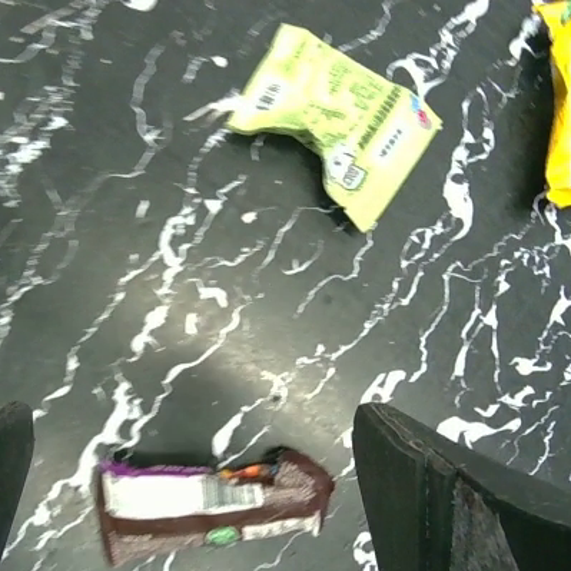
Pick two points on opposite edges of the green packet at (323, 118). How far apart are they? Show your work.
Physical span ≈ 10.1 cm
Edges: (254, 72), (407, 175)
Span in the image = √((407 - 254)² + (175 - 72)²) = 184 px
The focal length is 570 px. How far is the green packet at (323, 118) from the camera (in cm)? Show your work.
Depth = focal length · physical span / span in the image = 570 · 10.1 / 184 = 31.3 cm
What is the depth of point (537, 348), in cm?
32.3
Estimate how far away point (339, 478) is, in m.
0.315
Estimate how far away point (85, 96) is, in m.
0.312
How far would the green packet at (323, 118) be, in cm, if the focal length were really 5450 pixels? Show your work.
Depth = focal length · physical span / span in the image = 5450 · 10.1 / 184 = 299.2 cm
